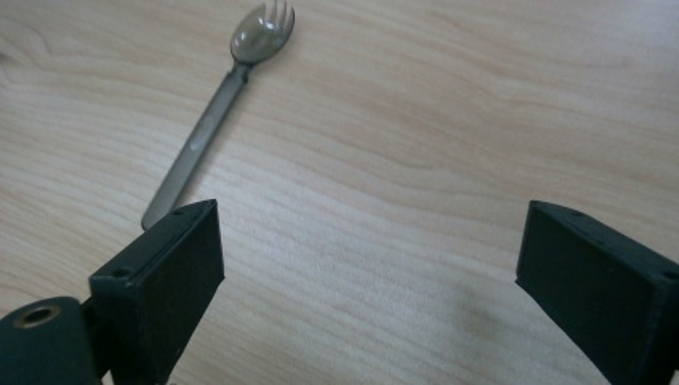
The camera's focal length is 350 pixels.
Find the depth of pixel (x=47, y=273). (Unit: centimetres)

around 13.8cm

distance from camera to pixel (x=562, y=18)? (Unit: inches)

around 7.0in

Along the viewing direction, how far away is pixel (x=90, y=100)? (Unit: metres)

around 0.178m

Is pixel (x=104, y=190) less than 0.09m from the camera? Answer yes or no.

no

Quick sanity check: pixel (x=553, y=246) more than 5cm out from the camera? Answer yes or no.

yes

